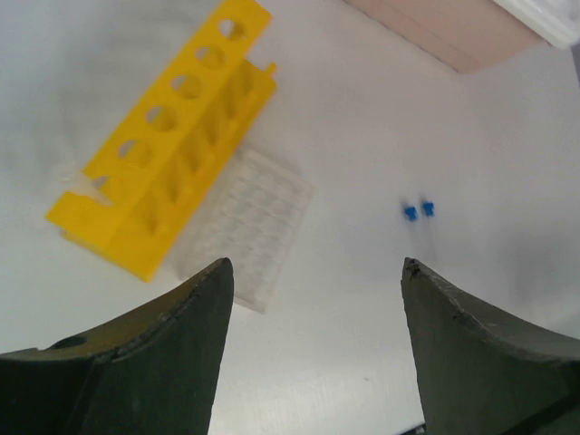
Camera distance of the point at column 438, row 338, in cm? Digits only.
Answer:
10.0
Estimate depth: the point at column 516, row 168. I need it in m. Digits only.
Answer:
0.542
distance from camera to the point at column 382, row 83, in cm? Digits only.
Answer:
47.4
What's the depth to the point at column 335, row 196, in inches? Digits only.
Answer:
16.9
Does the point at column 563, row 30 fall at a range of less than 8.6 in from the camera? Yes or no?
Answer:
no
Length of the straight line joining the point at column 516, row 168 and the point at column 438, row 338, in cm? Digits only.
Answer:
54.0
